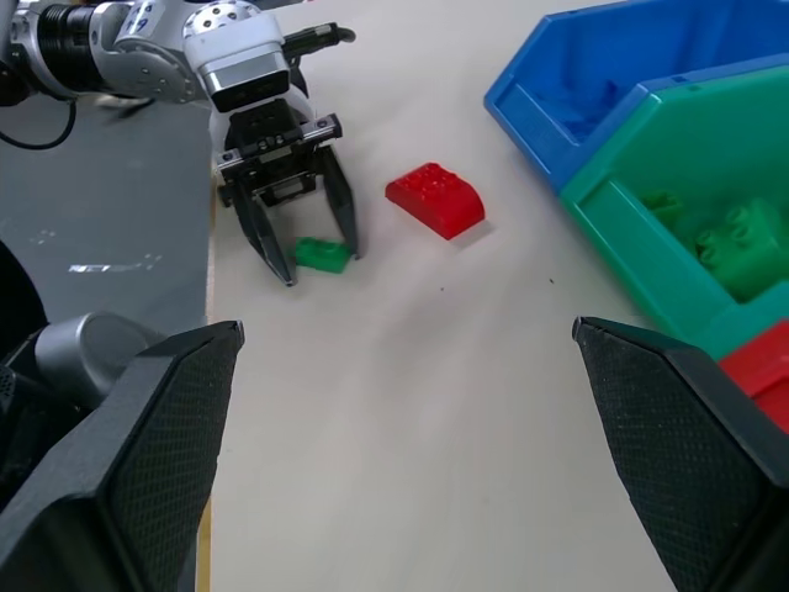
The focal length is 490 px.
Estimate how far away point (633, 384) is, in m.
0.082
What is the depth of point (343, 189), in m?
0.295
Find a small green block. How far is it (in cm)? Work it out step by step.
Position in the image: (327, 255)
Edges: (295, 249), (348, 260)
Apparent size = sqrt((348 - 295)^2 + (260 - 249)^2) = 54 px
Real size: about 3.3 cm
Distance = focal length * real size / apparent size = 490 * 3.3 / 54 = 29.9 cm
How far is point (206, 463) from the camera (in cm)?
8.1
